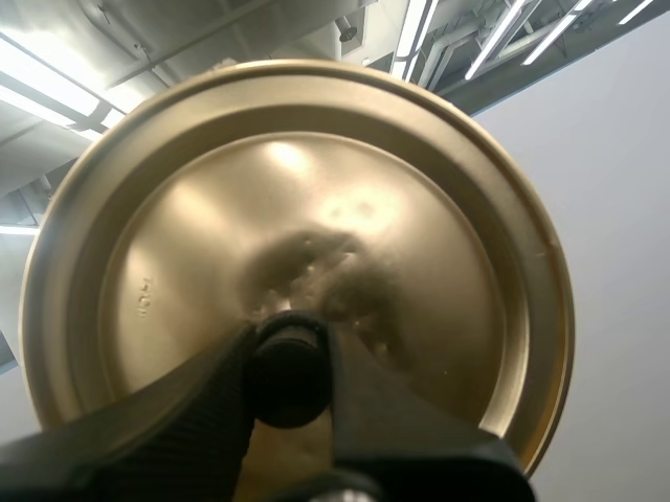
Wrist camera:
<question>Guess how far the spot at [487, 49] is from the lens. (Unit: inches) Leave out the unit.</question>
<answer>127.6</answer>
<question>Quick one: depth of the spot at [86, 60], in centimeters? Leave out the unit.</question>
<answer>165.7</answer>
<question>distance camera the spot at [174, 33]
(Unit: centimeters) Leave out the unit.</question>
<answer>174.1</answer>
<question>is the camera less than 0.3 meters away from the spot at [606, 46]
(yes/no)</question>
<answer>no</answer>
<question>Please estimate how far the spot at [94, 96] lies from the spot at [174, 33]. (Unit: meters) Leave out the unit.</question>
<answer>0.432</answer>
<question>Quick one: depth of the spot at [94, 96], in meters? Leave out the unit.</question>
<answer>1.711</answer>
